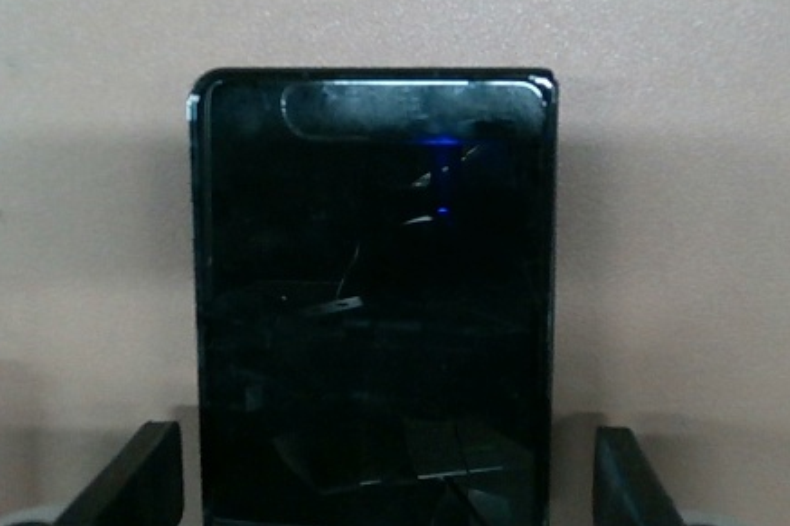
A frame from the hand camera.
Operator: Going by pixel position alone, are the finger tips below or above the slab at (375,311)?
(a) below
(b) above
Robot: a
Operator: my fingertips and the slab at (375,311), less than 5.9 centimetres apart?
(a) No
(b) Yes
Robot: b
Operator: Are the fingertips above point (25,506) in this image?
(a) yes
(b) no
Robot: a
